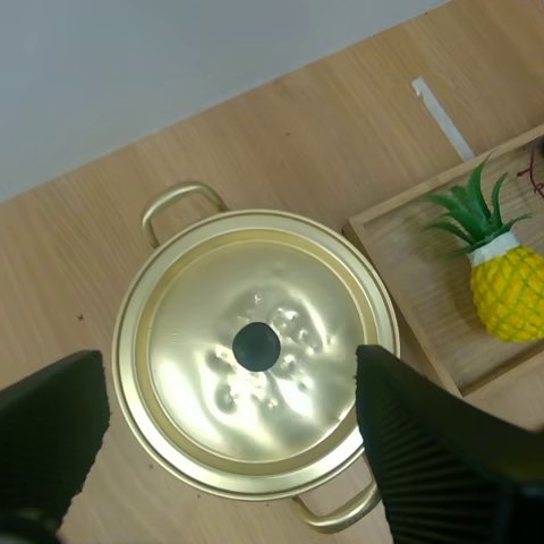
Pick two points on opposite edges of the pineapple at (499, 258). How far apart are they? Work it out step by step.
Actual size ≈ 12.3 cm
Edges: (458, 185), (543, 335)
Size in the image = √((543 − 458)² + (335 − 185)²) = 172 px
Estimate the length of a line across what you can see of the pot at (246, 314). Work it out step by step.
Actual size ≈ 17.1 cm
Edges: (216, 494), (305, 218)
Size in the image = √((305 − 216)² + (494 − 218)²) = 290 px
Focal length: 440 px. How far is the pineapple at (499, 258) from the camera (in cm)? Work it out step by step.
Distance from the camera = focal length × actual size / size in the image = 440 × 12.3 / 172 = 31.5 cm
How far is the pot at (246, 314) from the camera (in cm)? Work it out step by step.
Distance from the camera = focal length × actual size / size in the image = 440 × 17.1 / 290 = 25.9 cm
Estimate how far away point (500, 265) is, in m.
0.297
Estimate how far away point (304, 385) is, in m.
0.259
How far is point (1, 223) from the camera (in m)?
0.350
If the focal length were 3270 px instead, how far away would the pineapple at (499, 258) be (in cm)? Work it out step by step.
Distance from the camera = focal length × actual size / size in the image = 3270 × 12.3 / 172 = 233.8 cm
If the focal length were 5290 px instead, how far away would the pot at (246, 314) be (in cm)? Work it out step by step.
Distance from the camera = focal length × actual size / size in the image = 5290 × 17.1 / 290 = 311.9 cm
